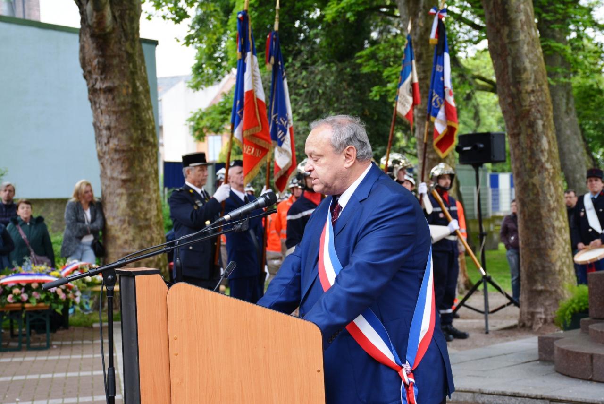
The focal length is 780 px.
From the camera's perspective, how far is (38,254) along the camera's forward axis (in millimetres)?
11547

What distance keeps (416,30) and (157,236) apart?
23.1 feet

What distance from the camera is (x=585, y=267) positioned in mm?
13711

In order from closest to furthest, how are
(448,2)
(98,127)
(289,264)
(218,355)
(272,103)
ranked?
(218,355), (289,264), (272,103), (98,127), (448,2)

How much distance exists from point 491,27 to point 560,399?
20.0 ft

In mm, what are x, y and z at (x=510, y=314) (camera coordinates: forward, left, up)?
(13562, -3646, -1969)

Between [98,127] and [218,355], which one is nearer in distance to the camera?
[218,355]

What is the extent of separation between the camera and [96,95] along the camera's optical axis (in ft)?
38.9

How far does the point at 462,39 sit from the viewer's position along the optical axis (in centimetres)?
2536

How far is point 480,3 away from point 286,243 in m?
14.3

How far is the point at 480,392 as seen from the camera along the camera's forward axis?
673 cm

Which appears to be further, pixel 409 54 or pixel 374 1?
pixel 374 1

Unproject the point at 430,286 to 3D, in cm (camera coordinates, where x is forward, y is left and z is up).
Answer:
(343, -57, -37)

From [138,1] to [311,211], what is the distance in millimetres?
5063

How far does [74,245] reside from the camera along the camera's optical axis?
463 inches

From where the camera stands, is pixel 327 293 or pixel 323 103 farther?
pixel 323 103

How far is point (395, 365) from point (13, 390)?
5.44 m

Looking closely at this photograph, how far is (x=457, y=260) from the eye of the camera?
10859 millimetres

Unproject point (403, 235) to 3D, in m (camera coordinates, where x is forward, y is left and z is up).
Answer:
(3.24, -0.42, -0.14)

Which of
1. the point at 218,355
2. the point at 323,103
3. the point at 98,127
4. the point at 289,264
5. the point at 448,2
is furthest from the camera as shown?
the point at 323,103

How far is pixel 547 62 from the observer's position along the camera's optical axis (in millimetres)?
21188

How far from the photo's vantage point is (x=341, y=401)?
325 centimetres

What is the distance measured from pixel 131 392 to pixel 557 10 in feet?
64.8
